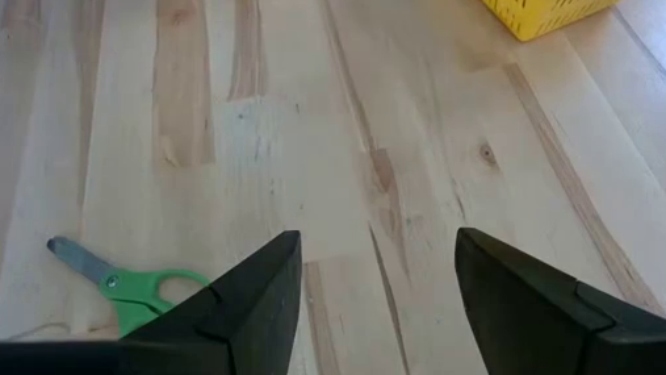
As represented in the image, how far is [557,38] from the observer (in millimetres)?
309

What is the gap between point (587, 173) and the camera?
0.842 feet

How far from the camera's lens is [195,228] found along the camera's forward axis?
0.863ft

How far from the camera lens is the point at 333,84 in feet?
1.006

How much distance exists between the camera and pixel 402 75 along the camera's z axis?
1.001 feet

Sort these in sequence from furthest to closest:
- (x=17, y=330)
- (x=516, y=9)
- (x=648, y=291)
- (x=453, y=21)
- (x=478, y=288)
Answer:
(x=453, y=21) → (x=516, y=9) → (x=17, y=330) → (x=648, y=291) → (x=478, y=288)

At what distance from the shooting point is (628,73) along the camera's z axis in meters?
0.289

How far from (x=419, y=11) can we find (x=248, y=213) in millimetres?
209

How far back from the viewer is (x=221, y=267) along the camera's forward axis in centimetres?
25.0

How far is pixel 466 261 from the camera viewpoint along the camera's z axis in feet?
0.359

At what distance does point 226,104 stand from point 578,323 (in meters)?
0.279

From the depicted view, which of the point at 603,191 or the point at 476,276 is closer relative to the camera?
the point at 476,276

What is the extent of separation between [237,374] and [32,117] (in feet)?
1.096

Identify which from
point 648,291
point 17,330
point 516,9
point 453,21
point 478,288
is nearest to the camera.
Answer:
point 478,288

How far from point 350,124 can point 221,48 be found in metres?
0.126

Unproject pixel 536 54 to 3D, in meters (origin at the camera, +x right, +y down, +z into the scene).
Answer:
(0.149, -0.097, 0.304)

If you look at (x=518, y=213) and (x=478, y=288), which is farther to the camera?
(x=518, y=213)

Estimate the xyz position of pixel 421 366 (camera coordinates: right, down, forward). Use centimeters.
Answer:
(4.5, 9.0, 21.6)

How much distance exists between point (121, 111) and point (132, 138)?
0.094 feet

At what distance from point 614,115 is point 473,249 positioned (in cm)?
23.5

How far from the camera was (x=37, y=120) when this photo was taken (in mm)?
314

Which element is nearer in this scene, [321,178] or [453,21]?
[321,178]

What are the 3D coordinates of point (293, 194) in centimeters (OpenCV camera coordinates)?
(-2.4, 0.4, 26.8)
